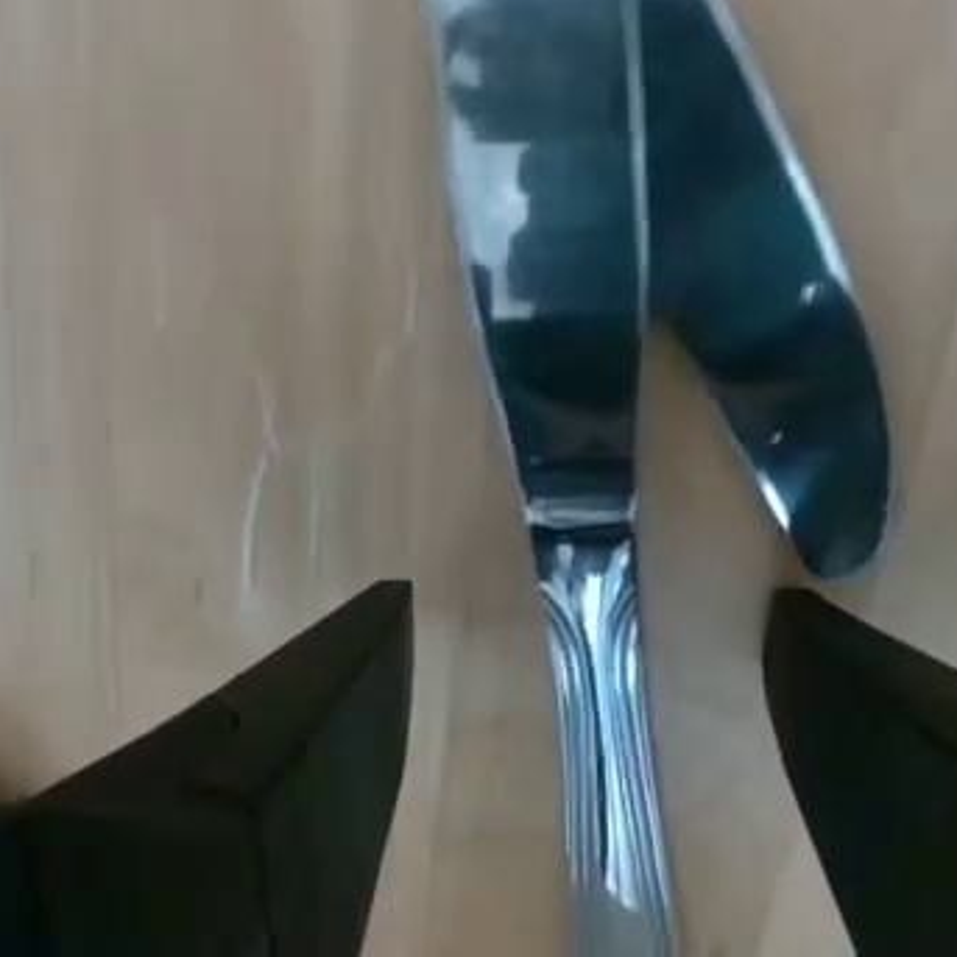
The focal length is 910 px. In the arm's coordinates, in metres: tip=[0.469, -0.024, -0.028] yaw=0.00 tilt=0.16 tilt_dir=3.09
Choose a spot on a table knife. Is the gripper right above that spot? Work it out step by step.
Table knife: pixel (576, 484)
Spot straight below the gripper: (600, 614)
Error right in the image ≈ -0.001 m
Error up in the image ≈ 0.027 m
Image right, in the arm's axes = (cos(yaw), sin(yaw)) = (cos(0.00), sin(0.00)) = (1.000, 0.000)
Image up, in the arm's axes = (-sin(yaw), cos(yaw)) = (0.000, 1.000)
Move = error right × image right + error up × image up = -0.001 × (1.000, 0.000) + 0.027 × (0.000, 1.000) = (-0.001, 0.027) m
New position = tip + move = (0.469, -0.024) + (-0.001, 0.027) = (0.468, 0.003) m
Length of the move = √((-0.001)² + 0.027²) = 0.027 m
Lined up (within 0.02 m)? 0.027 ≥ 0.02, so no
